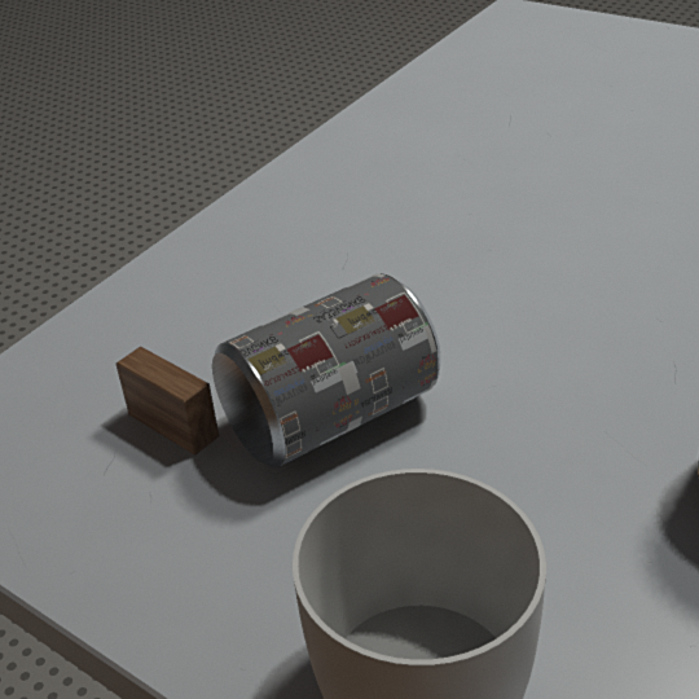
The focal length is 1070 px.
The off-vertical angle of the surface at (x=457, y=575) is 7 deg.
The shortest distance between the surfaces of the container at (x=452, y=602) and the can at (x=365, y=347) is 8.8 centimeters.
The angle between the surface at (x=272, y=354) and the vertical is 74 deg.
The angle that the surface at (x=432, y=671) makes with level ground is 89 deg.
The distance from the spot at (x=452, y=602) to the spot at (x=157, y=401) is 20.3 centimeters.
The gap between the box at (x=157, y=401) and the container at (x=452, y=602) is 14.4 centimeters.
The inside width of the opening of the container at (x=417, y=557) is 9.5 centimeters.
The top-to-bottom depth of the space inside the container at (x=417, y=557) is 8.3 centimeters.
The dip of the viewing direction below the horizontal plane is 39 deg.
